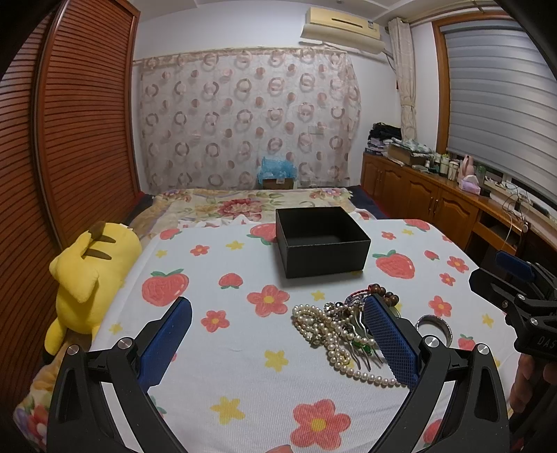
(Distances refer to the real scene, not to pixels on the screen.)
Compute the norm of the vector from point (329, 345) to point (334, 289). about 0.099 metres
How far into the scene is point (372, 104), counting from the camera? about 1.863 metres
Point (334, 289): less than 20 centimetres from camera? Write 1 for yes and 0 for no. 0
